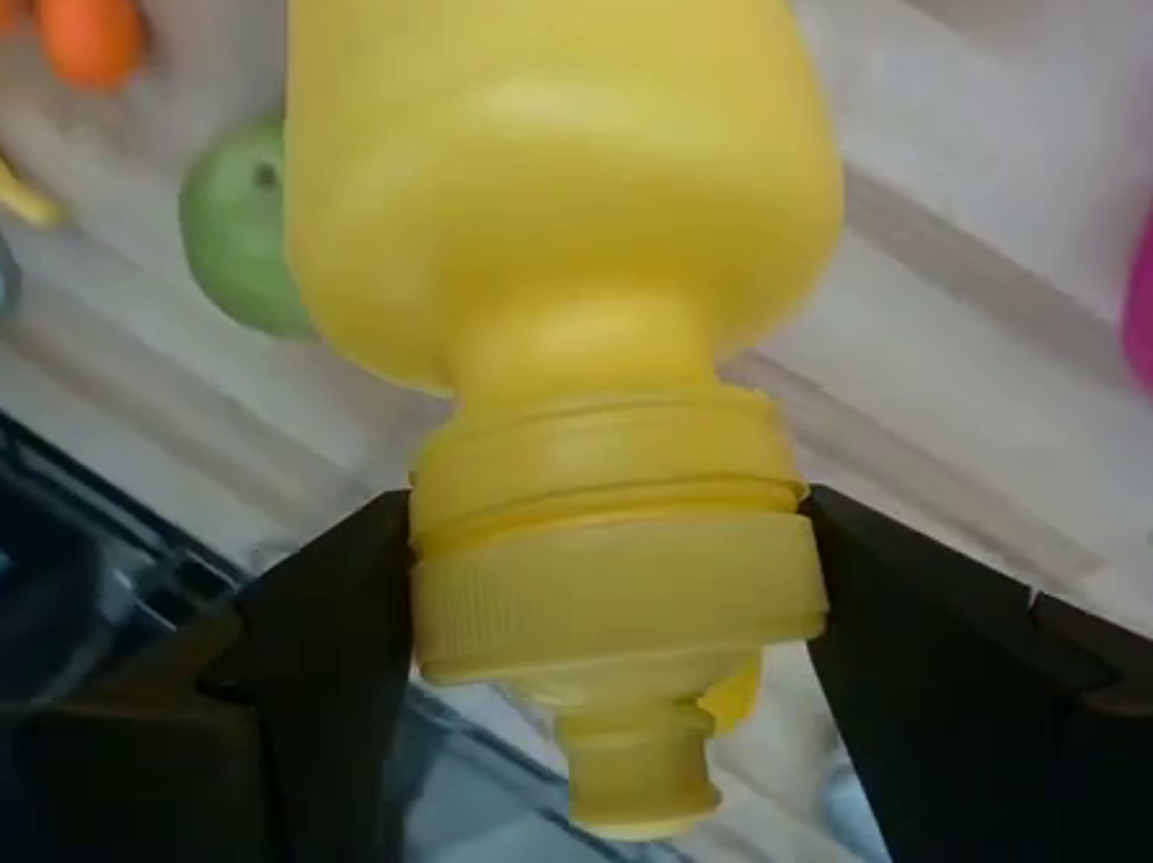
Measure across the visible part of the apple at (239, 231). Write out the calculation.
True size ≈ 6.5 cm
Endpoints: (225, 134), (253, 326)
Size in pixels = √((253 - 225)² + (326 - 134)²) = 194 px
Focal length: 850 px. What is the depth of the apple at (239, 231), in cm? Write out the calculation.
Distance = focal length × true size / size in pixels = 850 × 6.5 / 194 = 28.5 cm
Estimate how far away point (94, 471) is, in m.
0.53
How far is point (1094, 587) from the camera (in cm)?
31.0
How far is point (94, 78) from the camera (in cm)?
31.9
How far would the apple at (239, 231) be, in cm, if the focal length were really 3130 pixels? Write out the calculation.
Distance = focal length × true size / size in pixels = 3130 × 6.5 / 194 = 104.9 cm
